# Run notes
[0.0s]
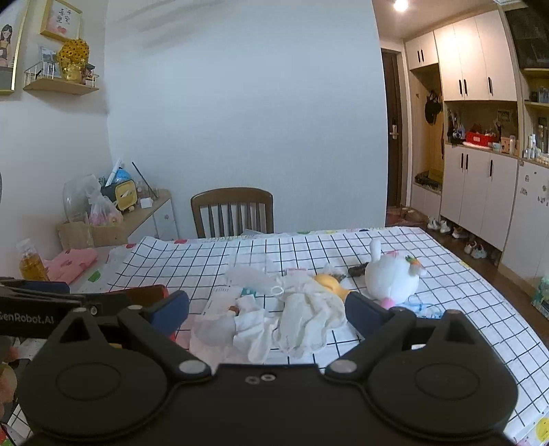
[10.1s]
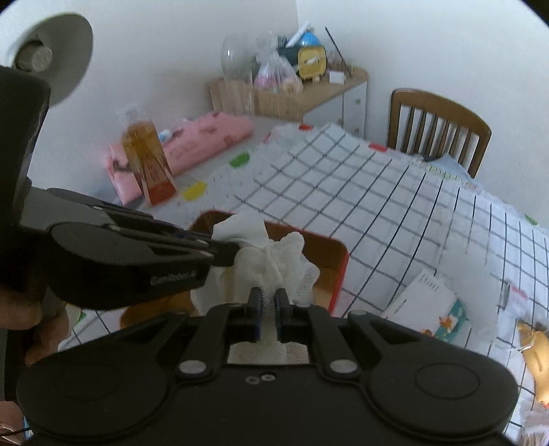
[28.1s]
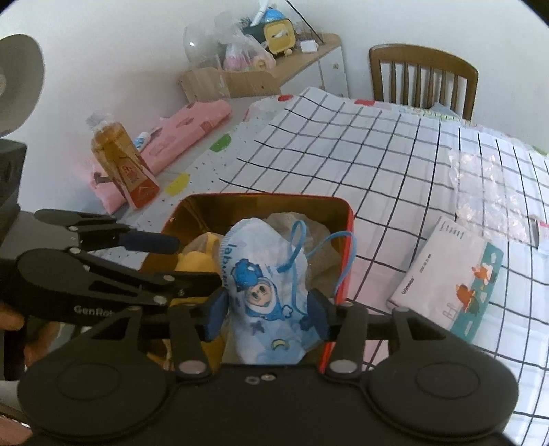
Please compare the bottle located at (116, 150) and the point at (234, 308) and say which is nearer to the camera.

That would be the point at (234, 308).

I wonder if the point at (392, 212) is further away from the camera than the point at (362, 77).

No.

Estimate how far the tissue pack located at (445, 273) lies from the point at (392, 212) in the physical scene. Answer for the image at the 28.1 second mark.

~104 mm

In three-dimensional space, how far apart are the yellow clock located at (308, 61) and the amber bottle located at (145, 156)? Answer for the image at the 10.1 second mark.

Around 740 mm.

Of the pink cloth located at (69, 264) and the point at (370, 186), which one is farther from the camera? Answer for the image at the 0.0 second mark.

The point at (370, 186) lies farther out.

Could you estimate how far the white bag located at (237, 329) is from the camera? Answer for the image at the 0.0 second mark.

That's 387 mm.

